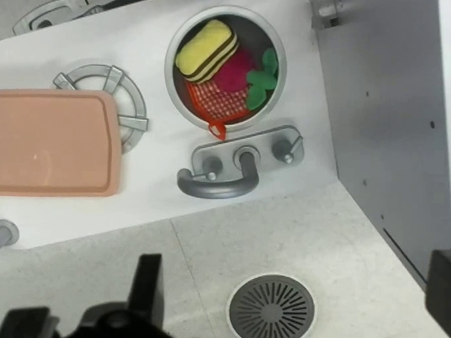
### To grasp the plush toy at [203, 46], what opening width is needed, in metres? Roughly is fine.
0.05

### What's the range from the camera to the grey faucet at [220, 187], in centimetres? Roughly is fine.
56

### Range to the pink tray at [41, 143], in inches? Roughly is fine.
27

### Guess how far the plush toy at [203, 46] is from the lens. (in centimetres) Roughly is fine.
64

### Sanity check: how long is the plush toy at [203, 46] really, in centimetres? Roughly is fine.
8

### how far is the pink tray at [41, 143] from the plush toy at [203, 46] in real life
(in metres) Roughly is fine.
0.26

